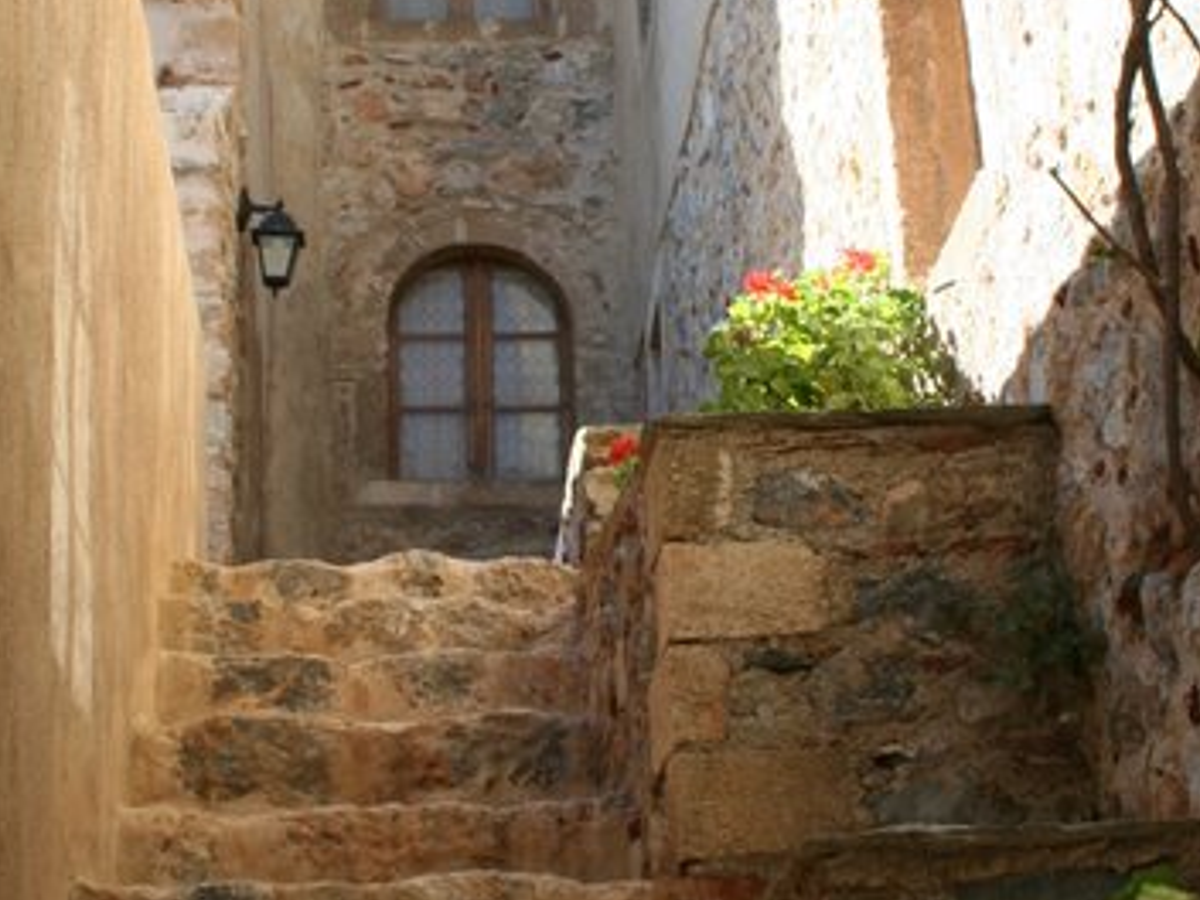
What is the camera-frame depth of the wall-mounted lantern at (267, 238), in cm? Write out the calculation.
Edges: (244, 191), (285, 293)
True size across the view ≈ 36.8 cm
Size in the image = √((285 − 244)² + (293 − 191)²) = 110 px
Focal length ≈ 2880 px
Distance from the camera = focal length × true size / size in the image = 2880 × 36.8 / 110 = 963.5 cm
